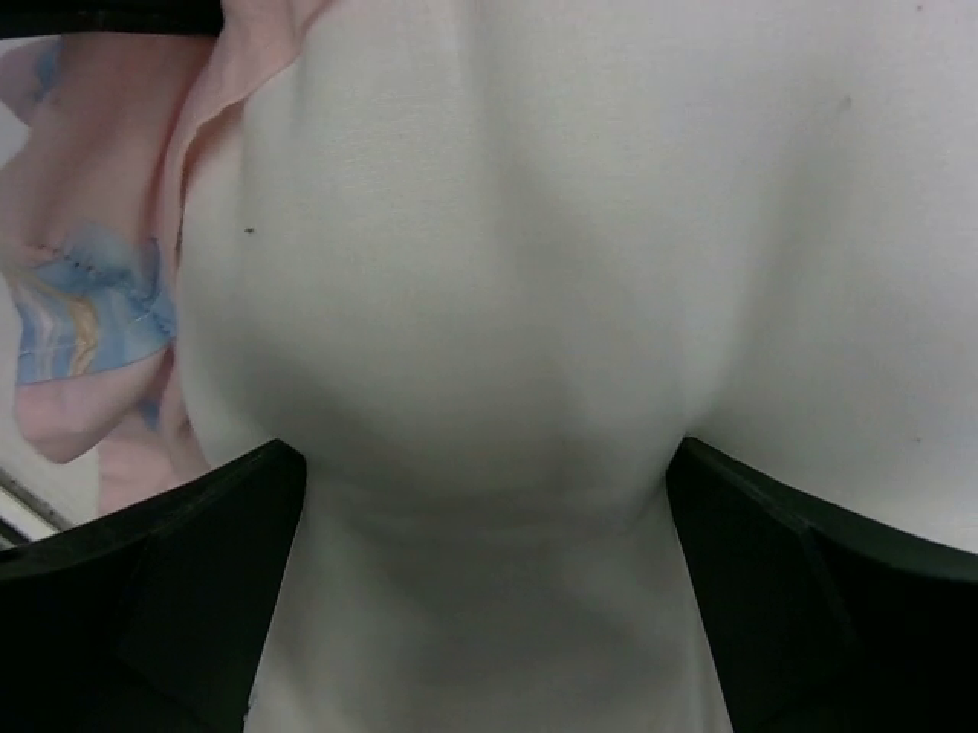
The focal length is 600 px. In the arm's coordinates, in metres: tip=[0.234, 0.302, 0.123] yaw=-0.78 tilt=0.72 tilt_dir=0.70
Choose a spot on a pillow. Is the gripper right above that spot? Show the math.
Pillow: at (520, 275)
Spot straight below the gripper: (474, 440)
Offset right in the image ≈ 0.008 m
Offset up in the image ≈ 0.040 m
Image right, in the arm's axes = (cos(yaw), sin(yaw)) = (cos(-0.78), sin(-0.78)) = (0.711, -0.703)
Image up, in the arm's axes = (-sin(yaw), cos(yaw)) = (0.703, 0.711)
Move = offset right × image right + offset up × image up = 0.008 × (0.711, -0.703) + 0.040 × (0.703, 0.711) = (0.034, 0.023) m
Target = tip + move = (0.234, 0.302) + (0.034, 0.023) = (0.268, 0.325) m
Length of the move = √(0.034² + 0.023²) = 0.041 m
Lined up (within 0.02 m)? 0.041 ≥ 0.02, so no
